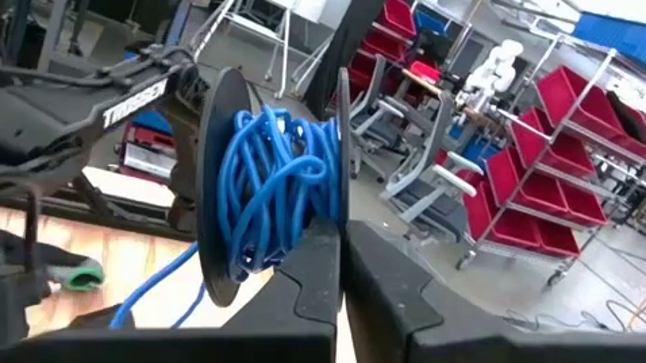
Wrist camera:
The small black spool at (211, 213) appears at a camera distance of 0.12 meters.
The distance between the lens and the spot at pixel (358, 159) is 4.09 meters.
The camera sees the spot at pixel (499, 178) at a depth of 3.25 meters.
